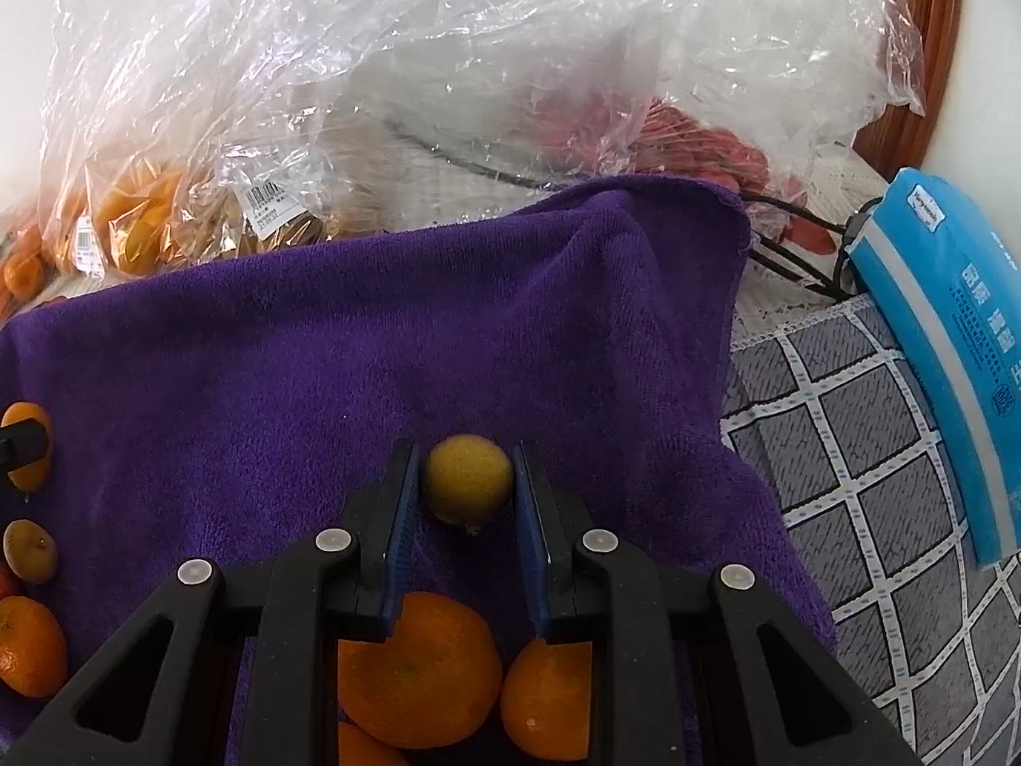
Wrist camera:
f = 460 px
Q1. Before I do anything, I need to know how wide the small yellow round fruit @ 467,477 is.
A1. 2.2 centimetres

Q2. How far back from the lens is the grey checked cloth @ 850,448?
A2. 11.2 centimetres

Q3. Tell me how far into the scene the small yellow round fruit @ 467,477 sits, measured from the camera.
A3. 10.6 centimetres

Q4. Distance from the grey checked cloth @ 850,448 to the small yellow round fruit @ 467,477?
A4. 13.3 centimetres

